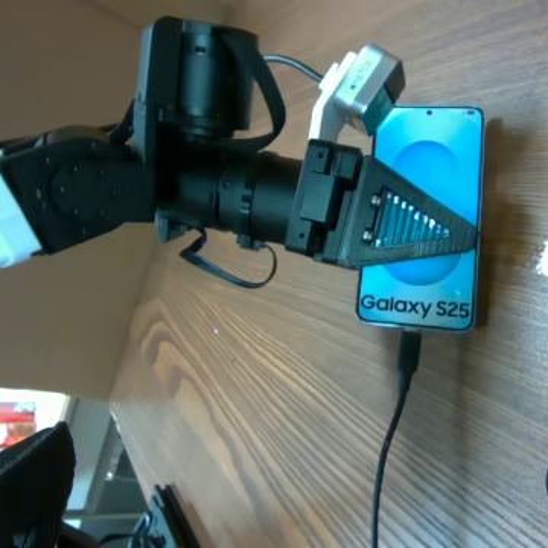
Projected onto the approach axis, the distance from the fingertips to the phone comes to 19 centimeters.
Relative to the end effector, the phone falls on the right.
